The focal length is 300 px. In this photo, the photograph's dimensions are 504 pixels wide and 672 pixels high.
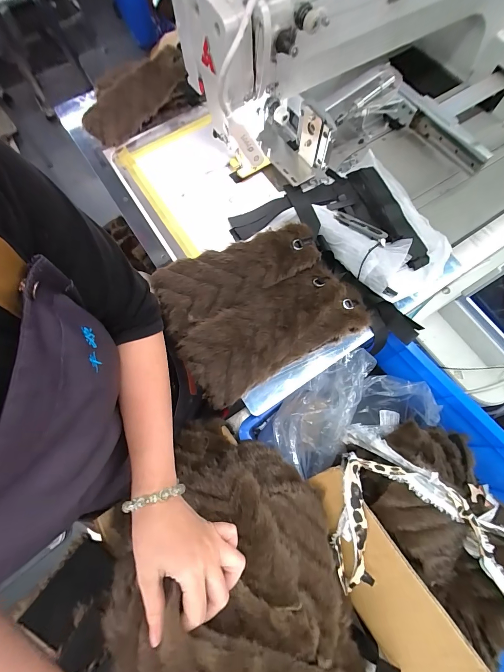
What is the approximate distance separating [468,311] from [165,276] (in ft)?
1.917

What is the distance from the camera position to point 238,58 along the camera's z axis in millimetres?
373

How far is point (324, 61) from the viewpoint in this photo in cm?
46.1

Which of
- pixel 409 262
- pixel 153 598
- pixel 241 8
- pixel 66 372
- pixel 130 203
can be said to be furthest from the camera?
pixel 130 203

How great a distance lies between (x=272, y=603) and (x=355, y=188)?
0.643 metres

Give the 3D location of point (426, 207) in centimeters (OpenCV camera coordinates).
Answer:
(34.8, -25.6, 58.8)

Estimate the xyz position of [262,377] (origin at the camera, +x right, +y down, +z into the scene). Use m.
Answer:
(0.016, 0.061, 0.437)

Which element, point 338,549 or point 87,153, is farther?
point 87,153

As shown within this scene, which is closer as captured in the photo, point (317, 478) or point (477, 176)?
point (317, 478)

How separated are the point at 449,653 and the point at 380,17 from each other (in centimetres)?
86.8

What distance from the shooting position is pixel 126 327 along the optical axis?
1.013ft

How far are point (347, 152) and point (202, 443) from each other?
0.649m

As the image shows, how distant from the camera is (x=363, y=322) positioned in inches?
18.59

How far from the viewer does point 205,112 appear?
63.5 cm

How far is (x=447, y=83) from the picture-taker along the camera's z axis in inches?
24.93

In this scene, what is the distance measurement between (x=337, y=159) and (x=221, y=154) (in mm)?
248

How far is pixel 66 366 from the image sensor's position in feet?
0.689

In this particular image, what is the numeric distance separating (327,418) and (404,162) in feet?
1.764

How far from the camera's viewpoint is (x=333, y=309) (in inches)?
18.58

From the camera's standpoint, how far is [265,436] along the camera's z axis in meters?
0.556

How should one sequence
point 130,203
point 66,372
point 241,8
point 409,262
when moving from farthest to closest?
point 130,203, point 409,262, point 241,8, point 66,372

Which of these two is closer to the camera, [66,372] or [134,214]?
[66,372]

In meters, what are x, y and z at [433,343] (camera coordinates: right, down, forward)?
(0.375, 0.016, 0.611)
